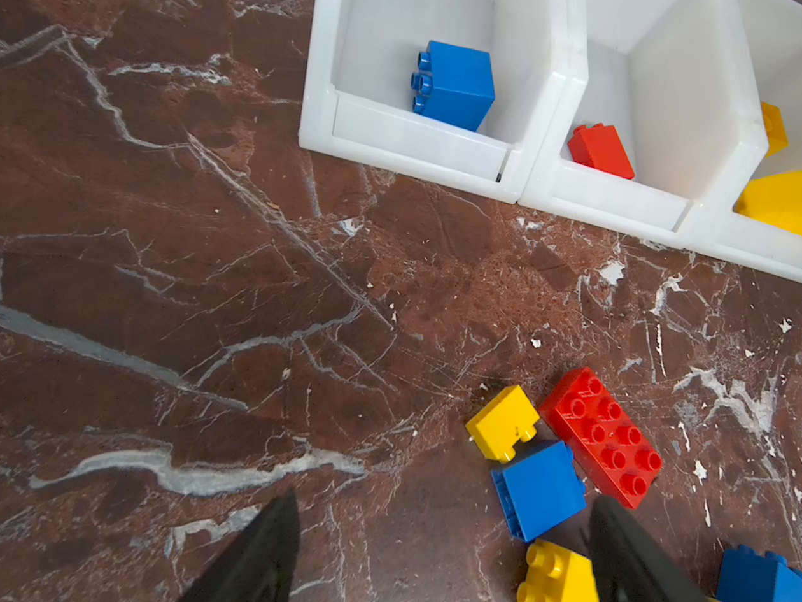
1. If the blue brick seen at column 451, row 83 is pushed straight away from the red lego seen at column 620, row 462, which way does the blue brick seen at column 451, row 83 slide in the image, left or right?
left
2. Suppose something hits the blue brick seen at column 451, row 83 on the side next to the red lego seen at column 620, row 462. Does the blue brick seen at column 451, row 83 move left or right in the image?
left
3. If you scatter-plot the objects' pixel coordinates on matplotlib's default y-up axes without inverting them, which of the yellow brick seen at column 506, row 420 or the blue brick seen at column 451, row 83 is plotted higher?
the yellow brick
